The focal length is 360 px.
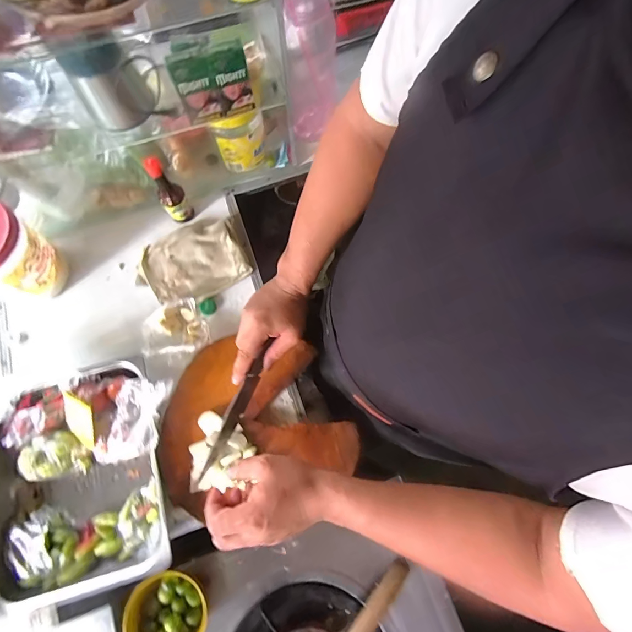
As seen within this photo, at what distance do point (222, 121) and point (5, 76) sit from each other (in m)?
0.340

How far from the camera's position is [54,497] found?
23.02 inches

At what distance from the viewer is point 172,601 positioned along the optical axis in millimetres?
540

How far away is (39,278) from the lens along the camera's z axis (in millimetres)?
606

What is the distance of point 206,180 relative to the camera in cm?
74.2

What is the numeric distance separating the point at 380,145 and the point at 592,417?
33.8cm

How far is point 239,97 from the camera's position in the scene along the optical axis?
57.5 cm

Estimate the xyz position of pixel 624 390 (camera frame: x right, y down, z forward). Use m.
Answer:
(0.154, 0.037, 0.180)

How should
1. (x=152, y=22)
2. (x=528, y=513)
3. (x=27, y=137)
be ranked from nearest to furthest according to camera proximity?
(x=528, y=513)
(x=152, y=22)
(x=27, y=137)

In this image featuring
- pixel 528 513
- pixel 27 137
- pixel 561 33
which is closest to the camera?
pixel 561 33

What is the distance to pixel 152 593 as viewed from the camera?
53.1cm

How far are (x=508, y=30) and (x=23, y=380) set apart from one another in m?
0.794

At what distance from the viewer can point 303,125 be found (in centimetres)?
76.5

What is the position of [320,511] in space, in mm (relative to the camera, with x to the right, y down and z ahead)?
(5, 224, 413)

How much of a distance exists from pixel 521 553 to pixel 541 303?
0.249 metres

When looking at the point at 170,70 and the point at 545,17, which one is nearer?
the point at 545,17

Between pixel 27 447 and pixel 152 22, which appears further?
pixel 27 447

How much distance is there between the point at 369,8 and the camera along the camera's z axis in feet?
2.786

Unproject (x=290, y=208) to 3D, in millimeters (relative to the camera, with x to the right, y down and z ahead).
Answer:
(-80, -335, 1121)

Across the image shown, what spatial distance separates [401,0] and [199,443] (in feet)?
1.963

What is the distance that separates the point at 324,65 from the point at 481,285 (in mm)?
800

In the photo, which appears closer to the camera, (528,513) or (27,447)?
(528,513)

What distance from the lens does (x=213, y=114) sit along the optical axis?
58.9 centimetres
